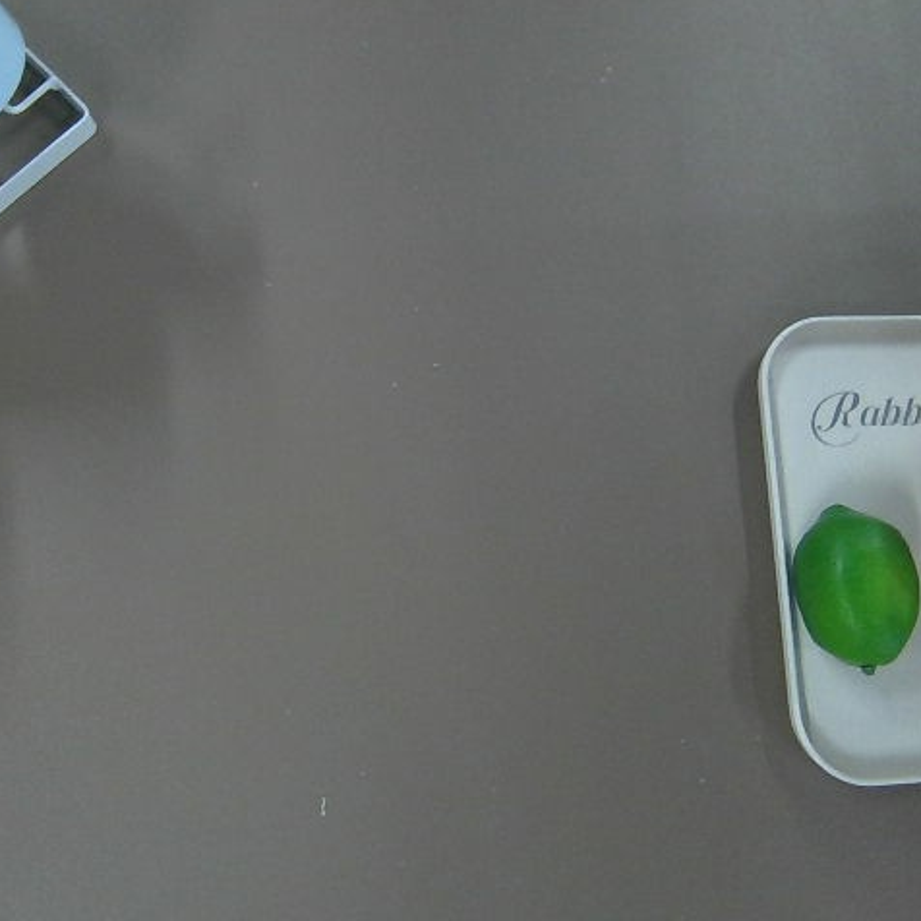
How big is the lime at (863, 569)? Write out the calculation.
True size ≈ 6.2 cm
Edge pixels: (826, 651), (885, 522)
Apparent size = √((885 - 826)² + (651 - 522)²) = 142 px
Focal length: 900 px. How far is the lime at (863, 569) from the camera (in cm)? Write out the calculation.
Distance from the camera = focal length · true size / apparent size = 900 · 6.2 / 142 = 39.3 cm
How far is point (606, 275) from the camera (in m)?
0.451
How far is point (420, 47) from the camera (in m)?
0.463
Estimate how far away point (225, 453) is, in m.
0.420
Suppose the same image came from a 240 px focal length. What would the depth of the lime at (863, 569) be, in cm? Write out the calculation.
Distance from the camera = focal length · true size / apparent size = 240 · 6.2 / 142 = 10.5 cm
